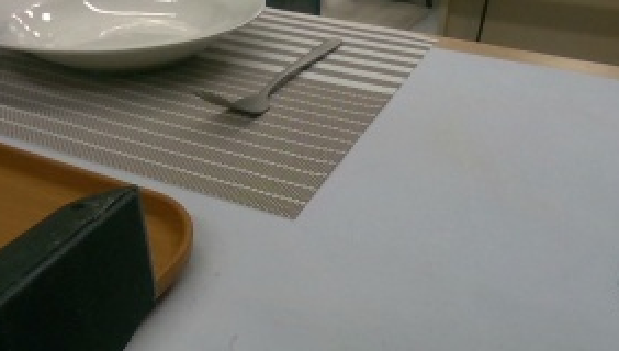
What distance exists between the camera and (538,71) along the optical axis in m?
0.378

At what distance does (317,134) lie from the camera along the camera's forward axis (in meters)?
0.288

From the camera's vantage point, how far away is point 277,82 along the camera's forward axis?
348 mm

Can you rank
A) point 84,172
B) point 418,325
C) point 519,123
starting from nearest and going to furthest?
point 418,325 < point 84,172 < point 519,123

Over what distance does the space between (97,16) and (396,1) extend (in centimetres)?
312.0

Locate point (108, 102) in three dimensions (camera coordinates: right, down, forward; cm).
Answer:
(-12.7, -4.6, 32.2)

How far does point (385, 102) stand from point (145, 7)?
0.816 feet

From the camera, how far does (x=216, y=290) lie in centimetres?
18.6

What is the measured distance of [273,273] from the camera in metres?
0.193

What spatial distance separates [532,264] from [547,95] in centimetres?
19.1

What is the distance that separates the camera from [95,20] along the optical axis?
42.8cm

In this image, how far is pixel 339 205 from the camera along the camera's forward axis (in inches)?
9.08

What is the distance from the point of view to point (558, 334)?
0.162 m

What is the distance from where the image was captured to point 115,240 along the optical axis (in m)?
0.076

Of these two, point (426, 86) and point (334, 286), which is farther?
point (426, 86)

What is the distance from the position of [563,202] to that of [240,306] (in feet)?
0.542

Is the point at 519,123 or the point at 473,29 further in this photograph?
the point at 473,29

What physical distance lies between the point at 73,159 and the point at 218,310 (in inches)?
5.42

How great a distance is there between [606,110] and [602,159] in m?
0.074

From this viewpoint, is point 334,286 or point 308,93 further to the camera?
point 308,93

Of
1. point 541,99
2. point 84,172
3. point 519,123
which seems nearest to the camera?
point 84,172

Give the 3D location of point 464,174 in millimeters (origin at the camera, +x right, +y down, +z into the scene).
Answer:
(84, -1, 252)

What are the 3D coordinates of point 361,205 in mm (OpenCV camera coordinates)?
(26, 15, 230)
